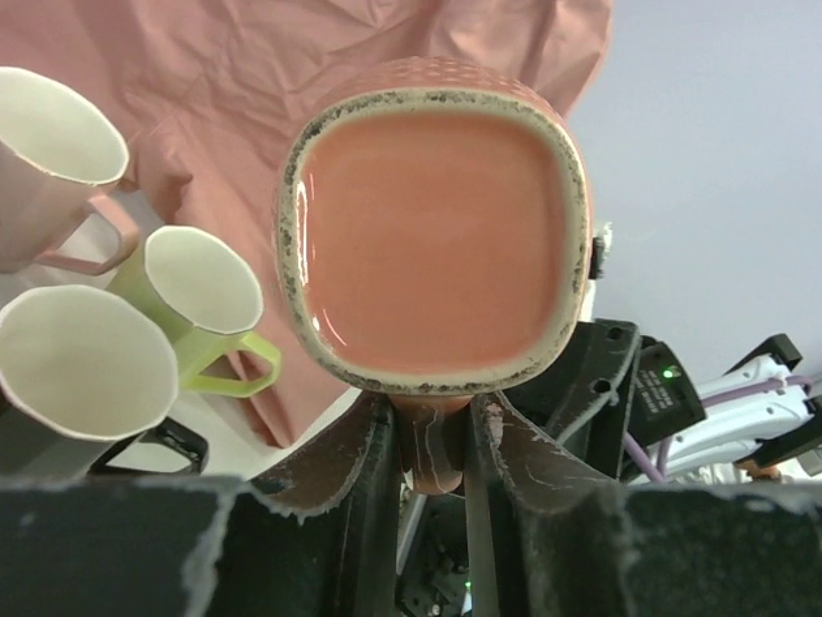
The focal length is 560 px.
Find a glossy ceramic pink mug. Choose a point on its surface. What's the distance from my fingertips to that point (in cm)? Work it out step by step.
Where the fingertips would meet: at (432, 376), depth ≈ 14.9 cm
Glossy ceramic pink mug: at (50, 150), depth ≈ 32.7 cm
Ahead = object depth - fingertip depth = 32.7 - 14.9 = 17.8 cm
Right of the fingertips ≈ -22.7 cm
Down from the fingertips ≈ -11.0 cm
Straight-line distance = sqrt(ahead^2 + right^2 + down^2) = sqrt(17.8^2 + (-22.7)^2 + (-11.0)^2) = 30.9 cm
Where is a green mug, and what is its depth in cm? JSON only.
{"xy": [188, 281], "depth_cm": 34.1}
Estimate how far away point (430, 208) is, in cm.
8.9
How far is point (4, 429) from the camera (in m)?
0.234
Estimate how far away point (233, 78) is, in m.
0.427
